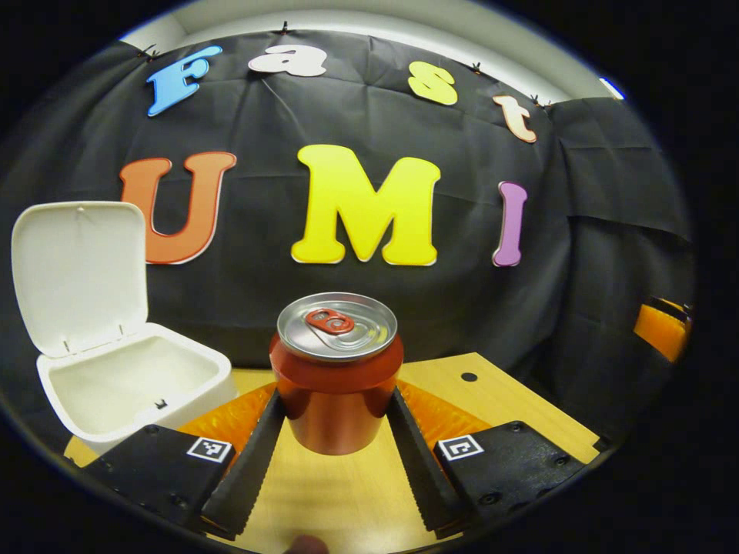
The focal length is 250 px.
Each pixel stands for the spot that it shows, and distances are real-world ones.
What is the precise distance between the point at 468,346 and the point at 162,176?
0.977m

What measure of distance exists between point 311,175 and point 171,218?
0.329m

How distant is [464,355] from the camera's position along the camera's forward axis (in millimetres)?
723

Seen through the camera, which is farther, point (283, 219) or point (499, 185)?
point (499, 185)

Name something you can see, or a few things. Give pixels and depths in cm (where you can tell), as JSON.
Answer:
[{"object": "red pop can", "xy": [336, 377], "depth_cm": 8.6}, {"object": "wooden desk", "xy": [326, 492]}, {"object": "white desktop bin", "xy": [134, 381]}]

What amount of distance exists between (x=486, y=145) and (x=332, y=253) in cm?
62.2

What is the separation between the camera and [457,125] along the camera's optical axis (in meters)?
0.579

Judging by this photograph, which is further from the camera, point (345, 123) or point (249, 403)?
point (345, 123)

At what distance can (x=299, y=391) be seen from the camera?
88 millimetres

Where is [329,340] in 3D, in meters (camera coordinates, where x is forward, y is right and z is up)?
(0.093, -0.016, -0.029)

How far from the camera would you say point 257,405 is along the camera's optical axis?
0.097 meters

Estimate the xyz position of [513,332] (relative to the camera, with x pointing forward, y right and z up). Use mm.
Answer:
(705, 490, -205)

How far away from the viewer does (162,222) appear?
0.382 metres

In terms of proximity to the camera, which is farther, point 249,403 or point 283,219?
point 283,219

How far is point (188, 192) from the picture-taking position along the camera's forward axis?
0.394 metres

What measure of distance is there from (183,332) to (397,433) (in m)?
0.573

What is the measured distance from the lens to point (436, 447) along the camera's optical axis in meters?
0.064

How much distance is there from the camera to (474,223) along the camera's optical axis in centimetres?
60.4
